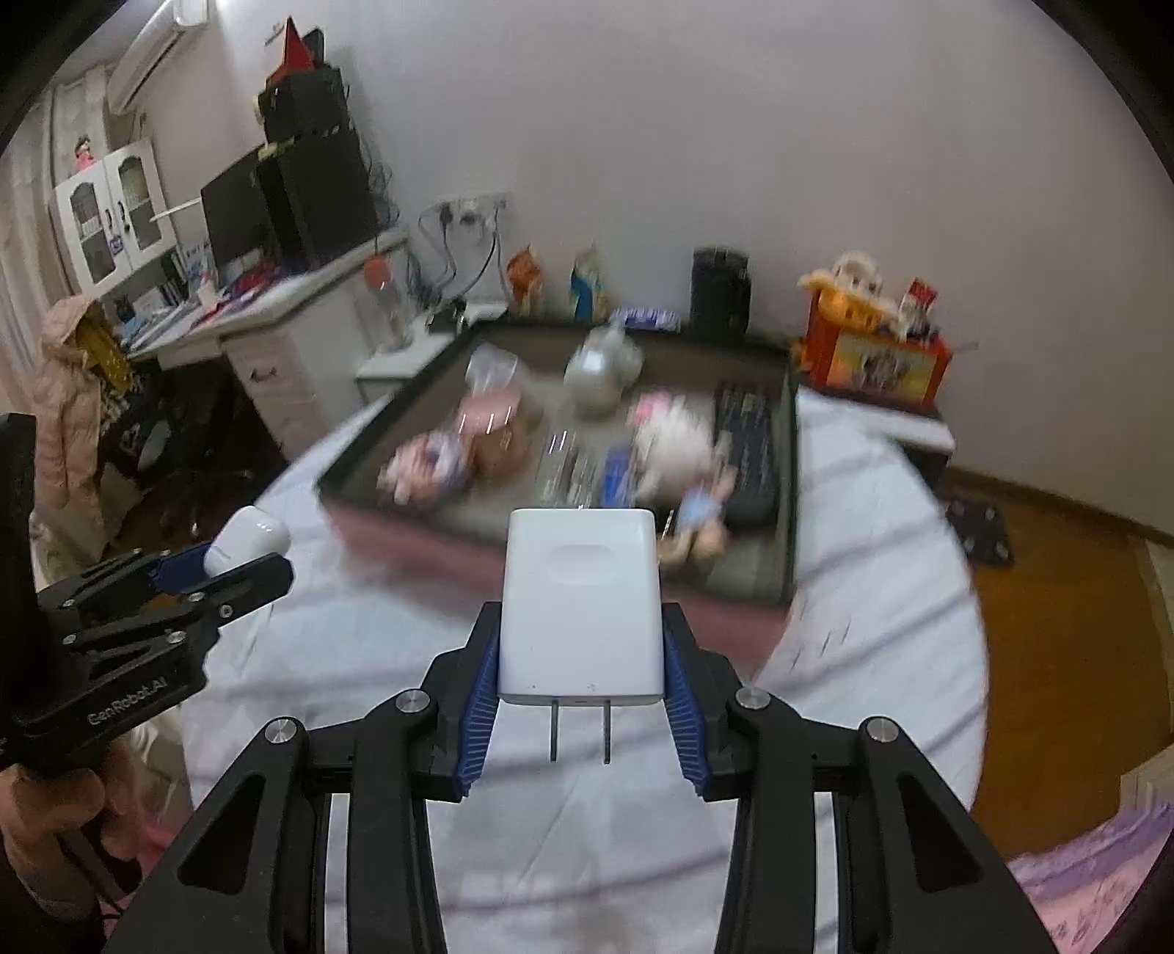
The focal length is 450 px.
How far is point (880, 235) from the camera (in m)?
0.77
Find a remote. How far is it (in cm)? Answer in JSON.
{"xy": [743, 422], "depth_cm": 31.6}
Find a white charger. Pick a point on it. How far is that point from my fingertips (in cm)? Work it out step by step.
Where the fingertips would meet: pixel (582, 627), depth ≈ 12.9 cm
White charger: pixel (580, 604), depth ≈ 10.8 cm
Ahead = object depth − fingertip depth = 10.8 − 12.9 = -2.1 cm
Right of the fingertips ≈ -0.1 cm
Down from the fingertips ≈ -1.2 cm
Straight-line distance = √(ahead² + right² + down²) = √((-2.1)² + (-0.1)² + (-1.2)²) = 2.4 cm
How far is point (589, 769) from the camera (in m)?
0.18
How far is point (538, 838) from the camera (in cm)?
16.3
